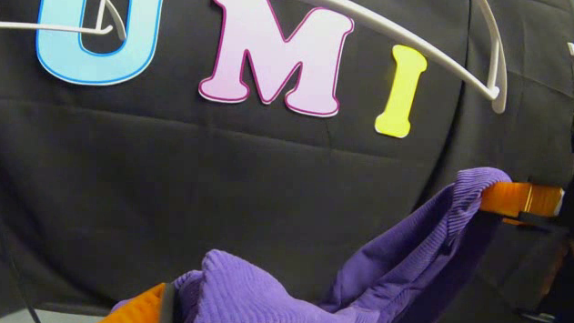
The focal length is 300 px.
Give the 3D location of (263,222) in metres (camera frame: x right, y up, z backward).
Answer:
(-0.055, -0.176, -0.733)

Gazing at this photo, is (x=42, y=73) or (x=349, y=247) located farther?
(x=349, y=247)

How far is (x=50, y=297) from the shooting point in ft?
2.036

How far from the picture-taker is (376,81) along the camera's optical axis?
2.274ft

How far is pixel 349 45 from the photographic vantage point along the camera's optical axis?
0.640 metres

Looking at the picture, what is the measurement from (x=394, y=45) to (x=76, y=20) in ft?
2.483

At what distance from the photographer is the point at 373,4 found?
0.633 metres

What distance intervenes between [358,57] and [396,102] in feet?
0.560

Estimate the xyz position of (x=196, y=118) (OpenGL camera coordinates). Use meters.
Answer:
(-0.187, 0.103, -0.583)

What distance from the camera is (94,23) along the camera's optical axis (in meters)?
0.436

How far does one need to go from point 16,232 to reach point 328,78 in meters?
0.937

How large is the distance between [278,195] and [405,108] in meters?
0.434

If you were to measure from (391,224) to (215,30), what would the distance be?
2.658 ft

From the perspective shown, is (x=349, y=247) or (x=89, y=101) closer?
(x=89, y=101)

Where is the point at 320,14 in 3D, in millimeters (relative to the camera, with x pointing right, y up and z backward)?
(106, 373, -595)

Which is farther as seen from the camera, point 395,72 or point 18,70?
point 395,72

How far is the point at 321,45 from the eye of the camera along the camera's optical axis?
62.2 centimetres

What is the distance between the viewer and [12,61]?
37.7cm

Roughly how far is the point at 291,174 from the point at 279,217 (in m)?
0.133

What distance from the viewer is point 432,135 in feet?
2.710

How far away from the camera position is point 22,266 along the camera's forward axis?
1.797 feet
